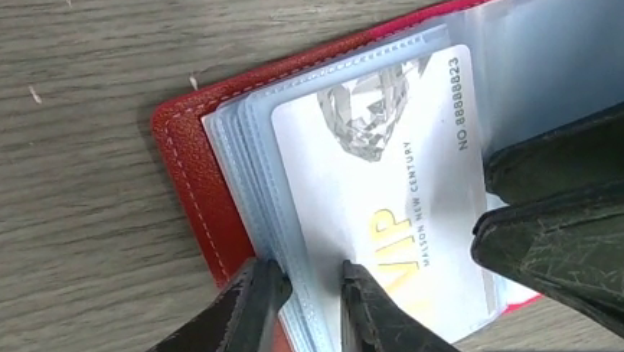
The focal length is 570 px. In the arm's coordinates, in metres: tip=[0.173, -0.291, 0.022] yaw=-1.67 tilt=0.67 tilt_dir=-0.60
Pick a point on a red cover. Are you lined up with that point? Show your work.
Red cover: at (180, 137)
Where the gripper would land if it went straight down: (305, 278)
Error right in the picture ~ -0.029 m
Error up in the picture ~ 0.037 m
Picture right, in the arm's axes = (cos(yaw), sin(yaw)) = (cos(-1.67), sin(-1.67)) = (-0.099, -0.995)
Picture up, in the arm's axes = (-sin(yaw), cos(yaw)) = (0.995, -0.099)
Move = error right * picture right + error up * picture up = -0.029 * (-0.099, -0.995) + 0.037 * (0.995, -0.099) = (0.040, 0.025) m
Target = tip + move = (0.173, -0.291) + (0.040, 0.025) = (0.213, -0.266) m
Distance to move = sqrt(0.040**2 + 0.025**2) = 0.047 m
Lined up (within 0.02 m)? 0.047 >= 0.02, so no
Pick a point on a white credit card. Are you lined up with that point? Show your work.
White credit card: at (382, 162)
Where the gripper would land if it went straight down: (305, 278)
Error right in the picture ~ 0.019 m
Error up in the picture ~ 0.030 m
Picture right, in the arm's axes = (cos(yaw), sin(yaw)) = (cos(-1.67), sin(-1.67)) = (-0.099, -0.995)
Picture up, in the arm's axes = (-sin(yaw), cos(yaw)) = (0.995, -0.099)
Move = error right * picture right + error up * picture up = 0.019 * (-0.099, -0.995) + 0.030 * (0.995, -0.099) = (0.028, -0.022) m
Target = tip + move = (0.173, -0.291) + (0.028, -0.022) = (0.201, -0.313) m
Distance to move = sqrt(0.028**2 + (-0.022)**2) = 0.036 m
Lined up (within 0.02 m)? 0.036 >= 0.02, so no
